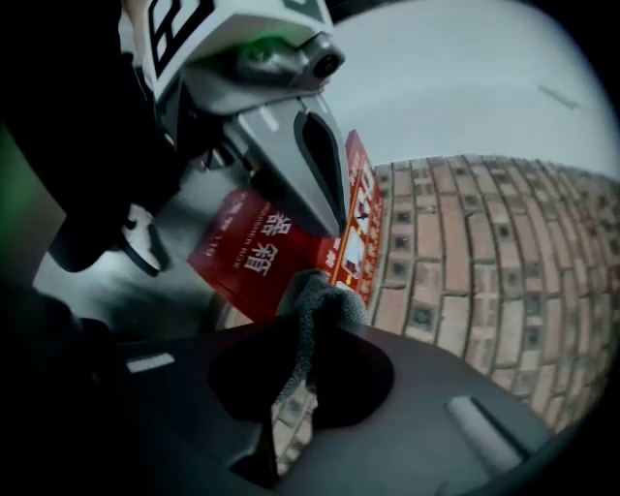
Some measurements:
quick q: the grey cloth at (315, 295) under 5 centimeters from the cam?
nope

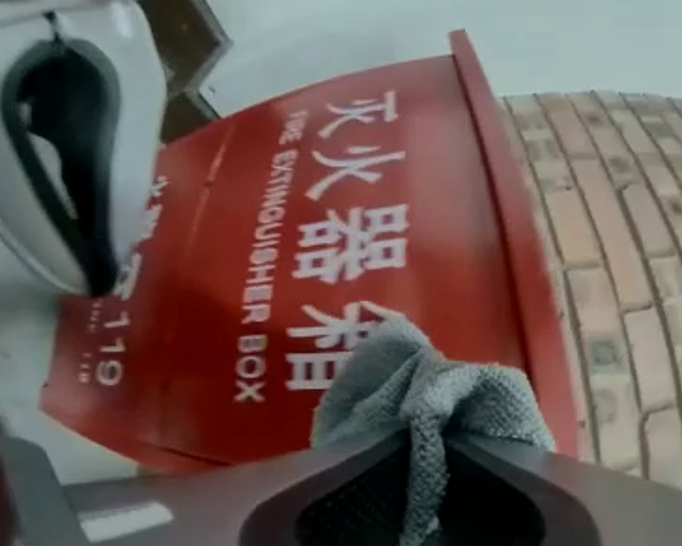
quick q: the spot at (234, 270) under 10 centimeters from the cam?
nope

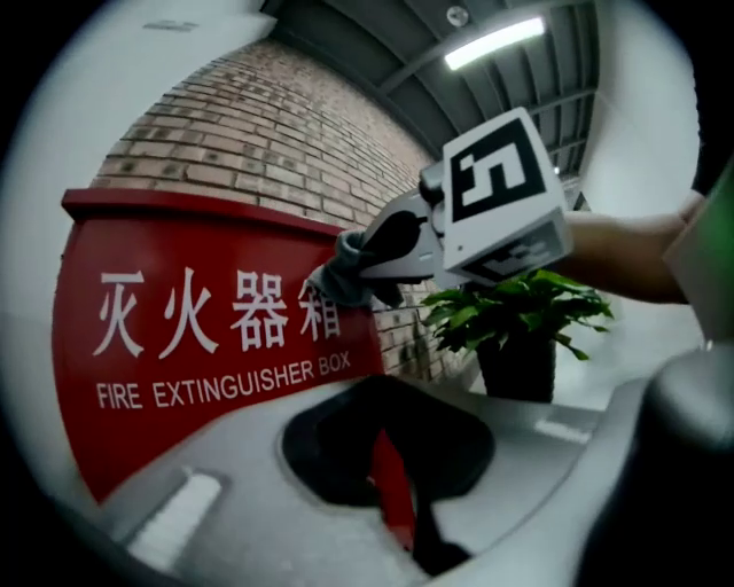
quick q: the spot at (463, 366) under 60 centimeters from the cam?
nope

